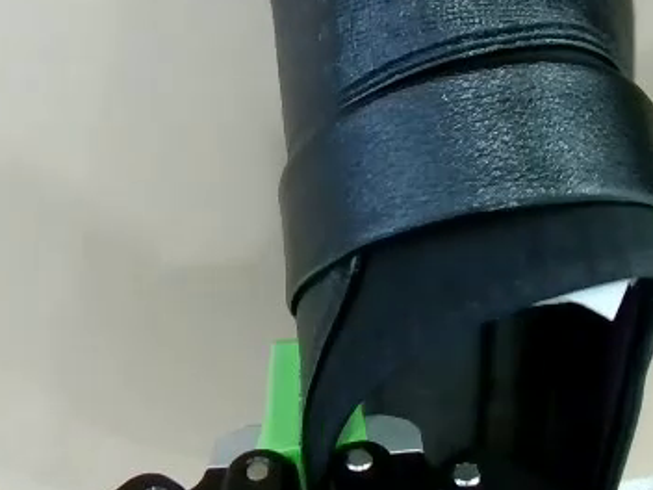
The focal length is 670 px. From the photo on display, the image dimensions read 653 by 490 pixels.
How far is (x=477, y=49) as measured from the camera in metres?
0.10

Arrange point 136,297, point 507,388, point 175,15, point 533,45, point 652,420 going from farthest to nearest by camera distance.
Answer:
point 652,420
point 136,297
point 175,15
point 507,388
point 533,45

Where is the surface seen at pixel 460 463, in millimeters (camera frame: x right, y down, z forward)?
(22, 35, 104)

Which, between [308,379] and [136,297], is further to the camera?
[136,297]

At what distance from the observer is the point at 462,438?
14.4cm

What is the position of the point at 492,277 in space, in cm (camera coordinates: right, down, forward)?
(2.4, 0.5, 9.5)

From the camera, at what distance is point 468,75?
0.323 feet

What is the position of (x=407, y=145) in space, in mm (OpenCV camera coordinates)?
(12, -15, 100)

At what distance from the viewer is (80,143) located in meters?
0.19

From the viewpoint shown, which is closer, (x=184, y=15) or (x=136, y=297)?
(x=184, y=15)

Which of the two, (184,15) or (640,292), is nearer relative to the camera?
(640,292)

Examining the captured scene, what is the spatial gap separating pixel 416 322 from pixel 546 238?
0.02 metres

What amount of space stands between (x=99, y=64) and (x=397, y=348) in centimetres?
12.8

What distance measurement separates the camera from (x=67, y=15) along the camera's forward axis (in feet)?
0.57

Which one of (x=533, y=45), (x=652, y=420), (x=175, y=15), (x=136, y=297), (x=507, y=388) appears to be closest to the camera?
(x=533, y=45)

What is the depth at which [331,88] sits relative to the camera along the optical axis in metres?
0.11

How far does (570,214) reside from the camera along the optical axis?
9.5 cm

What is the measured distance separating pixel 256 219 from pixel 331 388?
0.10 m

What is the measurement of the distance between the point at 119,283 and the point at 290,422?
109mm

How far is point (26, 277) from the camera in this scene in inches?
8.18

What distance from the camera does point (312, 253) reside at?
0.11 metres

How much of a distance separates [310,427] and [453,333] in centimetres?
3.0

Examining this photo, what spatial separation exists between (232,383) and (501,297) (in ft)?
0.48
